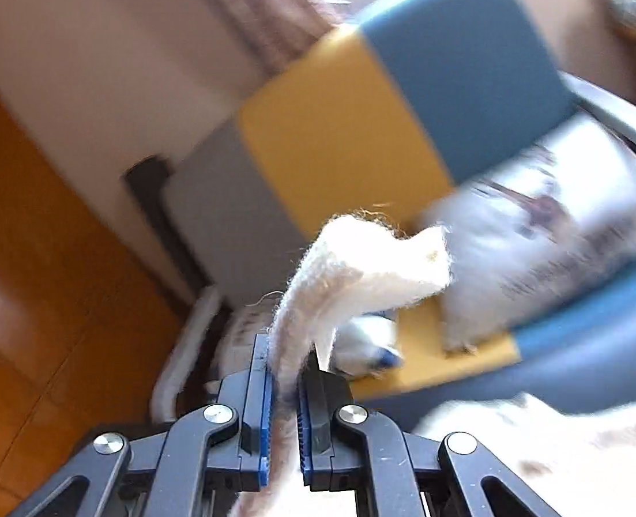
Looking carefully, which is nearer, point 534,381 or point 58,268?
point 534,381

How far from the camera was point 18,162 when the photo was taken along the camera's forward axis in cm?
100.3

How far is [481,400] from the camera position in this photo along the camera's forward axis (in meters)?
0.339

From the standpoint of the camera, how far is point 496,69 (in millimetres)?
646

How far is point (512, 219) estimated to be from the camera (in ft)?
1.978

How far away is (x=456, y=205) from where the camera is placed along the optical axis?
2.351ft

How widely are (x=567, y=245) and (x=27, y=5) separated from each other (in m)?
1.788

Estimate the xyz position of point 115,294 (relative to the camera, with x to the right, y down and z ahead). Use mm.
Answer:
(-781, 146, 1219)

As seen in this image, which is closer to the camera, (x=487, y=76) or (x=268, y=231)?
(x=487, y=76)

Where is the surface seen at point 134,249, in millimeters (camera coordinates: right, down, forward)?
(-766, -35, 1360)

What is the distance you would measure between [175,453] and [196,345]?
0.946 meters

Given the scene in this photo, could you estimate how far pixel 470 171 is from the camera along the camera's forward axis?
763mm

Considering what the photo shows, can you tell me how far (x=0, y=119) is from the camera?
94.8 cm

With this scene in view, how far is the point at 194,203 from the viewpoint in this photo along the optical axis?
0.992 m

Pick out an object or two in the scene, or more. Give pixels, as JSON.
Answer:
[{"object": "sweater", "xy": [372, 265]}]

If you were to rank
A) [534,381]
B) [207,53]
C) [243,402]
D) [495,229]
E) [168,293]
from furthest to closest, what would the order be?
[168,293], [207,53], [495,229], [534,381], [243,402]

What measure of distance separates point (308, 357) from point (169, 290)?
1495mm

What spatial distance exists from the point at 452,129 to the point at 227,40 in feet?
2.246
